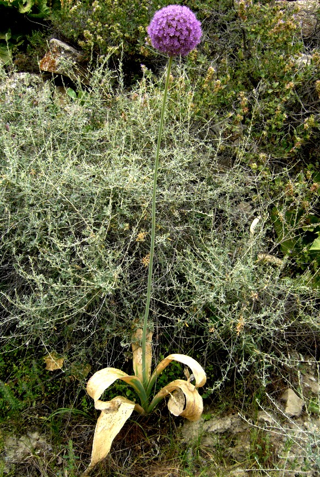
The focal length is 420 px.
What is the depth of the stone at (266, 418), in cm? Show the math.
Opposite edges: (257, 417), (276, 421)
Real size ≈ 10.7 cm
Size in the image = √((276 − 257)² + (421 − 417)²) = 19 px
Depth = focal length × real size / size in the image = 420 × 10.7 / 19 = 236.5 cm
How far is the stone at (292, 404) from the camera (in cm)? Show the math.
Opposite edges: (290, 388), (290, 416)
Real size ≈ 15.4 cm
Size in the image = 416 − 388 = 28 px
Depth = focal length × real size / size in the image = 420 × 15.4 / 28 = 231.0 cm
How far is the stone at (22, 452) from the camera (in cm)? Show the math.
Opposite edges: (0, 462), (44, 436)
Real size ≈ 25.7 cm
Size in the image = √((44 − 0)² + (462 − 436)²) = 51 px
Depth = focal length × real size / size in the image = 420 × 25.7 / 51 = 211.6 cm
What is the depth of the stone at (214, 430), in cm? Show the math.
Opposite edges: (181, 432), (248, 427)
Real size ≈ 35.3 cm
Size in the image = √((248 − 181)² + (432 − 427)²) = 67 px
Depth = focal length × real size / size in the image = 420 × 35.3 / 67 = 221.3 cm
